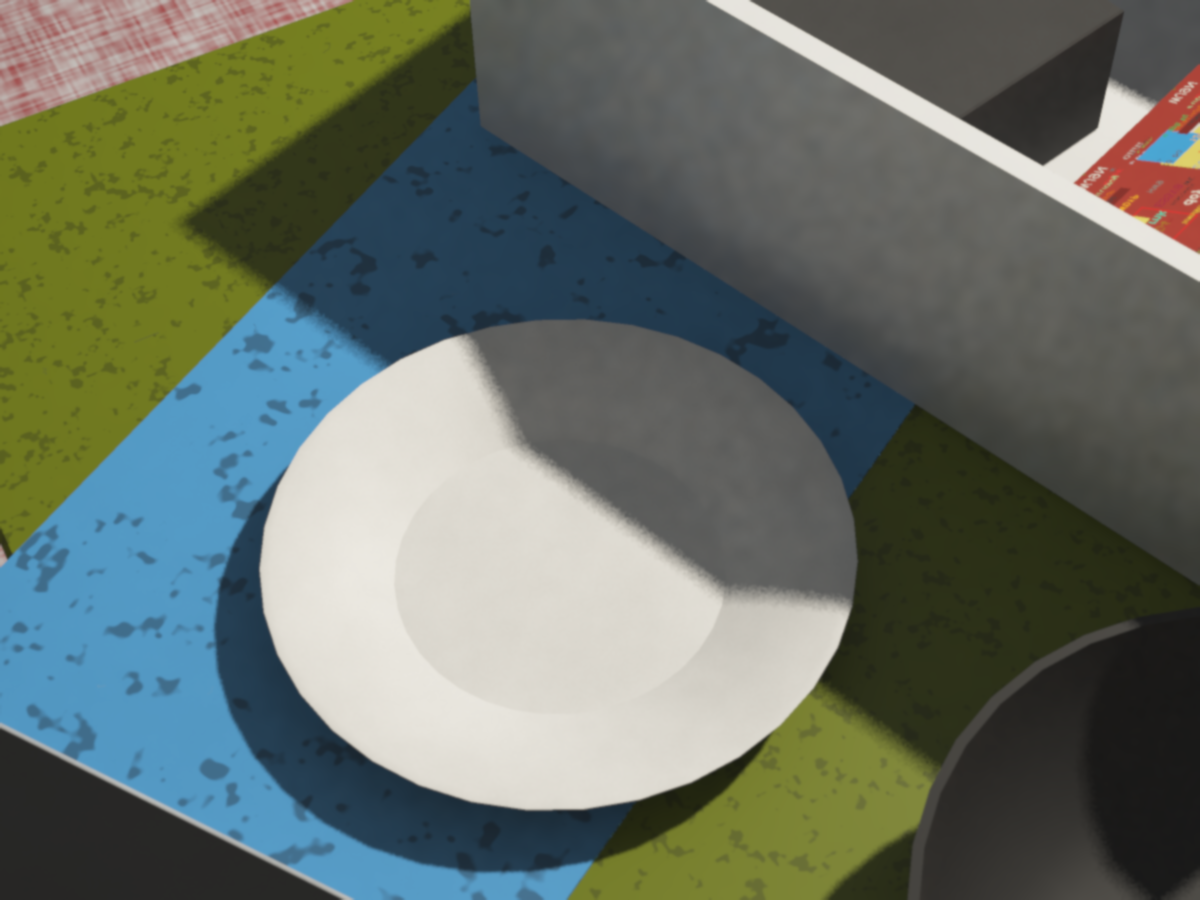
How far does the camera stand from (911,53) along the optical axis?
28.76 inches

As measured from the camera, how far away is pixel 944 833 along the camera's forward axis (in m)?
0.574

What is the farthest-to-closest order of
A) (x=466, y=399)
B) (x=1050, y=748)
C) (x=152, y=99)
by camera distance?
(x=152, y=99), (x=466, y=399), (x=1050, y=748)

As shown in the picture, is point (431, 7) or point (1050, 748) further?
point (431, 7)

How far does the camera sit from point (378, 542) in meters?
0.676

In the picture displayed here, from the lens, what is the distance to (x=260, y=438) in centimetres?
71.1

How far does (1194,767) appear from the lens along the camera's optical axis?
24.17 inches

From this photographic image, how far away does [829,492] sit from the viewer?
0.670 metres

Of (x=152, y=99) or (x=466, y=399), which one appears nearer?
(x=466, y=399)

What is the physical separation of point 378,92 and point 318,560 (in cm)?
22.5

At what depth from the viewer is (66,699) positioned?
0.651m

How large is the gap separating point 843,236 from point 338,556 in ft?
0.619

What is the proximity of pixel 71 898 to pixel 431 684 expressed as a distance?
0.120 m

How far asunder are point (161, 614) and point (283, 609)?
0.151 ft

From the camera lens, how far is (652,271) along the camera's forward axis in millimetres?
753

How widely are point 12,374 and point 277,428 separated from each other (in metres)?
0.096

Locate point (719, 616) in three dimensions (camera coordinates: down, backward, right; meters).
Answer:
(0.051, -0.659, 0.037)

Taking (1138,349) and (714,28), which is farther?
(714,28)

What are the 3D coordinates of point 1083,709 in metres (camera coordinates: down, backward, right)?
(0.073, -0.605, 0.136)

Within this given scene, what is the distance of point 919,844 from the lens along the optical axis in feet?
1.832

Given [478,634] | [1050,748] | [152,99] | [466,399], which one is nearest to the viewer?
[1050,748]

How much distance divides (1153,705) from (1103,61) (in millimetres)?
255

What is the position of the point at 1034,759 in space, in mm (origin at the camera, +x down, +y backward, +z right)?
(86, -600, 121)
